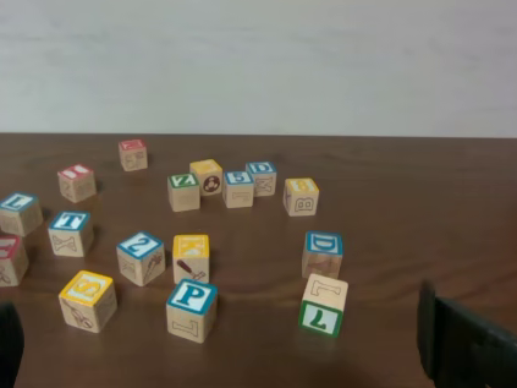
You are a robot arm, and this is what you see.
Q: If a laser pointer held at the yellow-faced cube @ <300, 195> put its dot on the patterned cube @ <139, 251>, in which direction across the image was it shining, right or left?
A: left
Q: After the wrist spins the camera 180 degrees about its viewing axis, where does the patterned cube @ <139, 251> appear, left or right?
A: right
